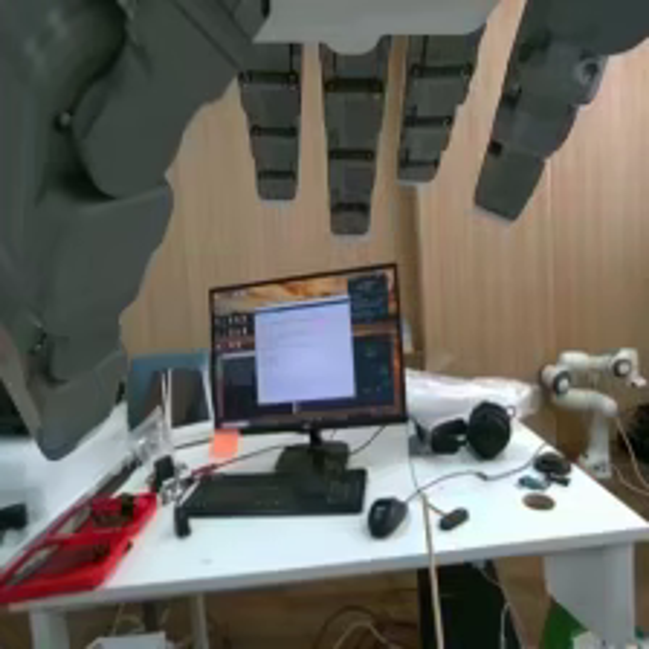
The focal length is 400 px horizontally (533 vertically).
- How far do you reckon the spot at pixel (160, 320) is from the spot at pixel (444, 189) in m?
- 1.97 m
- Let me know whether the spot at pixel (465, 233) is farther from the camera than 4.5 m. Answer yes or no.
- no
- Report the depth value at the spot at pixel (407, 233). Answer in m.
- 2.67 m
- What distance separates the spot at pixel (444, 189) from the camera in m?
- 2.45 m
